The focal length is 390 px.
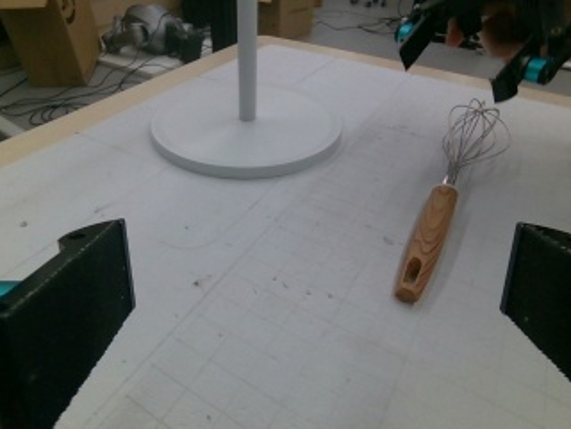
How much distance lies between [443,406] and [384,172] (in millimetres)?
226

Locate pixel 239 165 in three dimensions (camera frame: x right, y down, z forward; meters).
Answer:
(-0.042, -0.045, 0.356)

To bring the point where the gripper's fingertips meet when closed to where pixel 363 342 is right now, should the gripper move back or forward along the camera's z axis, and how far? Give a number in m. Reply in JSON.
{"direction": "forward", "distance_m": 0.120}

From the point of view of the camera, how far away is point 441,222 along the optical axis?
29.3 centimetres

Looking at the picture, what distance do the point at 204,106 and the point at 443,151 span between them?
10.77 inches

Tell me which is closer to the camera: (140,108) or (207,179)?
(207,179)

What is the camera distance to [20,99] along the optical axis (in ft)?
6.29

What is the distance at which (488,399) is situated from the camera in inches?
8.26

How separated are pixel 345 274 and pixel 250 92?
0.23 metres

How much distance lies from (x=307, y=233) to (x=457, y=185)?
0.539 ft

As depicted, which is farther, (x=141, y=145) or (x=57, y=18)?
(x=57, y=18)

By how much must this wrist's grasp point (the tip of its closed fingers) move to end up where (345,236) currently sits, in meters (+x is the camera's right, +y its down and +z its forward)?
(0.039, 0.010, 0.191)

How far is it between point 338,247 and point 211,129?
0.655 ft

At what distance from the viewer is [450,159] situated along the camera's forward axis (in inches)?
15.93

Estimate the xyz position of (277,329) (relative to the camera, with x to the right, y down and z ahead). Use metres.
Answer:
(-0.005, 0.071, 0.238)

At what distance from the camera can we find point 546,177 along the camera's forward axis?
389 millimetres

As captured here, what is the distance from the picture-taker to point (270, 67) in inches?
23.57

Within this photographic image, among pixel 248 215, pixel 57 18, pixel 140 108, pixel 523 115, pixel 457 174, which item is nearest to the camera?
pixel 248 215

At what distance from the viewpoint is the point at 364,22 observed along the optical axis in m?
3.35

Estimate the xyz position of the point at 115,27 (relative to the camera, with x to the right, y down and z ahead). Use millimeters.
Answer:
(-1053, -1152, 2360)

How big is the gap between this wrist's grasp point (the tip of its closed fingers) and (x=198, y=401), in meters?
0.14

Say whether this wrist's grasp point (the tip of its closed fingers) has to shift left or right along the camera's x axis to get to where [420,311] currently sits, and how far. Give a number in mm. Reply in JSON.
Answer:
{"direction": "right", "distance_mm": 80}

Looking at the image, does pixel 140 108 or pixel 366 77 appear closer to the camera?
pixel 140 108

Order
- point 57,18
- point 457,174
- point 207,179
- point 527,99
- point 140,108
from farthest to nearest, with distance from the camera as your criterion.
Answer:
point 57,18 > point 527,99 > point 140,108 > point 457,174 > point 207,179

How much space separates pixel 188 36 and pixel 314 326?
2.40 metres

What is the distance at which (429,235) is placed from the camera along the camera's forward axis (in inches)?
11.14

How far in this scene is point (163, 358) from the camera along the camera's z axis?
0.716ft
